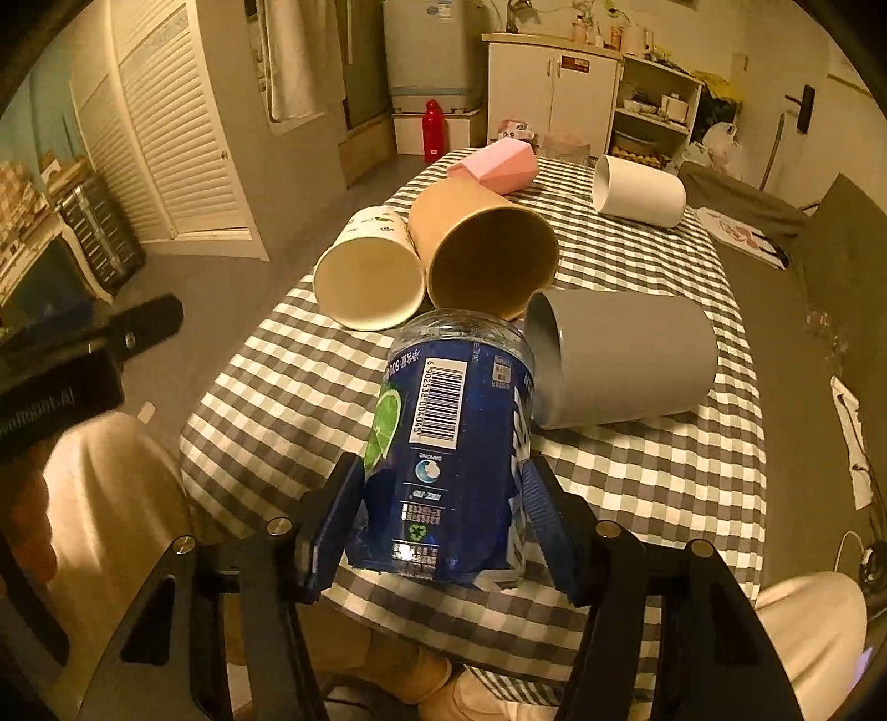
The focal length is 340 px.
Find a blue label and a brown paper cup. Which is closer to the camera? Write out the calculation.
Blue label: at (442, 514), depth ≈ 9.8 cm
Brown paper cup: at (485, 249), depth ≈ 24.6 cm
Comparison: 9.8 < 24.6
Closer to the camera: blue label
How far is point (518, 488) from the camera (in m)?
0.110
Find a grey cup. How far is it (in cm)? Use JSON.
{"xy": [614, 356], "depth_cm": 13.5}
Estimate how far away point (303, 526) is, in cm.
7.4
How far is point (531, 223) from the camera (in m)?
0.194
